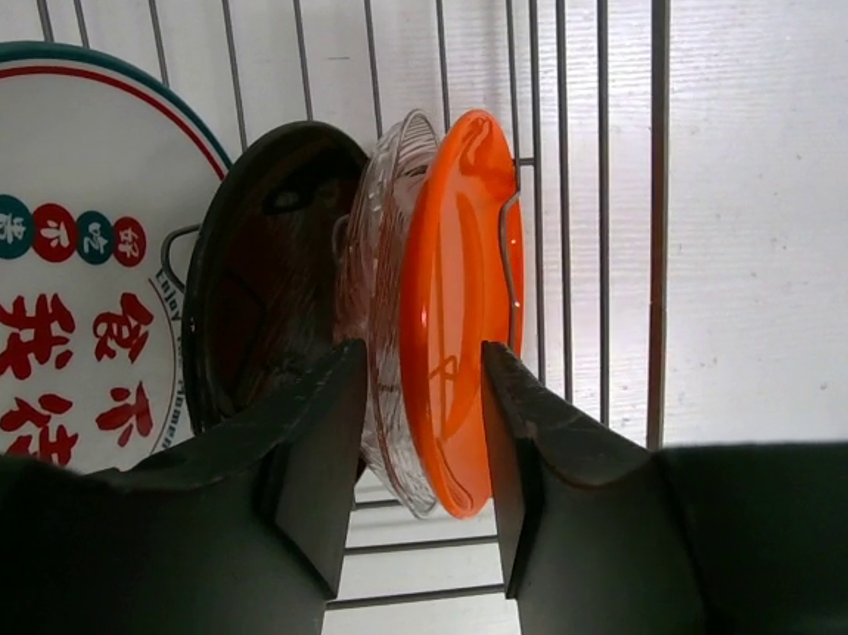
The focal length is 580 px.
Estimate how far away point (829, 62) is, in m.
0.282
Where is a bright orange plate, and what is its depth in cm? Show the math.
Pixel: (456, 302)
Endpoints: (446, 508), (463, 117)
Apparent size = sqrt((463 - 446)**2 + (508 - 117)**2) = 391 px
Real size ~ 12.5 cm
Depth = focal length * real size / apparent size = 580 * 12.5 / 391 = 18.5 cm
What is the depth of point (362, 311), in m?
0.180
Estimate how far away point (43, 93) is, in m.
0.162
